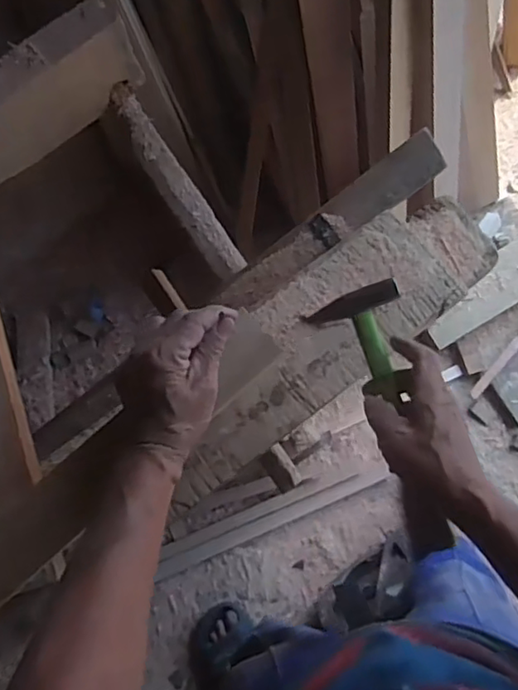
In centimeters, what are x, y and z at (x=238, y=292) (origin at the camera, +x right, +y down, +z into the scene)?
(-2.8, -7.0, 78.7)

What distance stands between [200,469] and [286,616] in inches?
28.97

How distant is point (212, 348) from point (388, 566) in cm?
79.8

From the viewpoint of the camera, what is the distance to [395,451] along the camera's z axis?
1.618 ft

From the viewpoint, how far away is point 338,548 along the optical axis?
4.227 feet

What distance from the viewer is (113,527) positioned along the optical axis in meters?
0.437

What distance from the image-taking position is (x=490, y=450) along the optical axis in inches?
52.05

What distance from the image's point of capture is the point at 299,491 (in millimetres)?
1299

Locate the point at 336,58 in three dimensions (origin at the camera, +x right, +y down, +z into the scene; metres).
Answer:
(0.122, -0.453, 0.927)

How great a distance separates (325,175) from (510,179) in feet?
1.809

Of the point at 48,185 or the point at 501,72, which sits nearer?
the point at 48,185

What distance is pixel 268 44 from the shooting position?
902 millimetres

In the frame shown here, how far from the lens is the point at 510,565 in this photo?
1.468 ft

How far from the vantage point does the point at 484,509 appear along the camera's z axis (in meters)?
0.452

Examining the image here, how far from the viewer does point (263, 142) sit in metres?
1.054

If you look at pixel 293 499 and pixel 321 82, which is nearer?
pixel 321 82

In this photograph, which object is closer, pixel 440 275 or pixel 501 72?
pixel 440 275

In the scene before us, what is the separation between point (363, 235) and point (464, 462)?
0.318 meters

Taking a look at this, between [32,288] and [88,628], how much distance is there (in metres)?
1.103

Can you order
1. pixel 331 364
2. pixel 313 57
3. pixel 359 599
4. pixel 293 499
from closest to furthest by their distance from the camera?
pixel 331 364 < pixel 313 57 < pixel 359 599 < pixel 293 499

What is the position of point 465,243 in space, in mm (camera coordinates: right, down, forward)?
(251, -126, 732)

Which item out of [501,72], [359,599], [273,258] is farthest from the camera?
[501,72]

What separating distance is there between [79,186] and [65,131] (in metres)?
0.538
